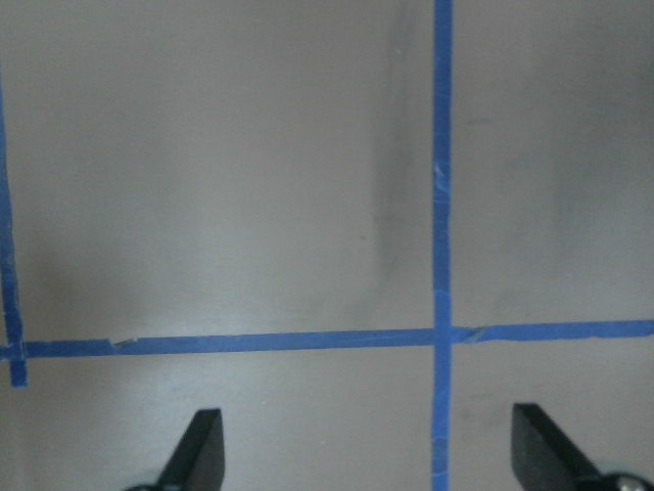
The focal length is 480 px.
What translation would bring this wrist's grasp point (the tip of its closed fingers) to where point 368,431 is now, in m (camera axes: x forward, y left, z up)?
(0.123, -0.012, -0.053)

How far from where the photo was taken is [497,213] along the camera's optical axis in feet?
0.877

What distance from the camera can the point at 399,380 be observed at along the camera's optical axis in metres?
0.279

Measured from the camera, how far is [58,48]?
255 millimetres

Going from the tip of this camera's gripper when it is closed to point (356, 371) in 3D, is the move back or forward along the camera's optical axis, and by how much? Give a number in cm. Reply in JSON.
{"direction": "forward", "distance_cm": 11.8}

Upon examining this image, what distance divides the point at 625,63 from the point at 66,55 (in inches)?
11.95

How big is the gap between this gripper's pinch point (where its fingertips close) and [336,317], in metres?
0.115

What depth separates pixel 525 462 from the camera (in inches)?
5.30

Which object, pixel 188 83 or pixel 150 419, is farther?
pixel 150 419

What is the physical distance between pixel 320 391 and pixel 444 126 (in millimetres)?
167

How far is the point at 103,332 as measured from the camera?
27.5 cm

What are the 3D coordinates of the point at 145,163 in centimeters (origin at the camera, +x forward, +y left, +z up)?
(26.3, 10.1, 4.6)

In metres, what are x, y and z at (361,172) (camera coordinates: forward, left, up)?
(0.264, -0.018, 0.041)

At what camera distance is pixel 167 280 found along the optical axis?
10.67 inches

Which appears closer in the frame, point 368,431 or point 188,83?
point 188,83

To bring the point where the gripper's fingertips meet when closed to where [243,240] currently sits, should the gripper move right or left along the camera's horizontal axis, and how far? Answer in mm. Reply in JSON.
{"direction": "left", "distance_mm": 60}

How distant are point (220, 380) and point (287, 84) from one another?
17.2 centimetres

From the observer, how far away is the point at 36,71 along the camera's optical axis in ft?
0.841

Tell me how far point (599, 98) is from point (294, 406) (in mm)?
244

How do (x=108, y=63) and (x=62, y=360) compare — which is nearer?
(x=108, y=63)

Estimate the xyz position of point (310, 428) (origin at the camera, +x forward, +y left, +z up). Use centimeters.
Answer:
(28.2, 1.1, -10.8)

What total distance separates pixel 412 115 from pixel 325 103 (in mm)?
48

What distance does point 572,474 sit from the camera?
109 mm

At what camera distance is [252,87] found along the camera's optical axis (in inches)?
10.16

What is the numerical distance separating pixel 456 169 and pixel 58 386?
0.859ft
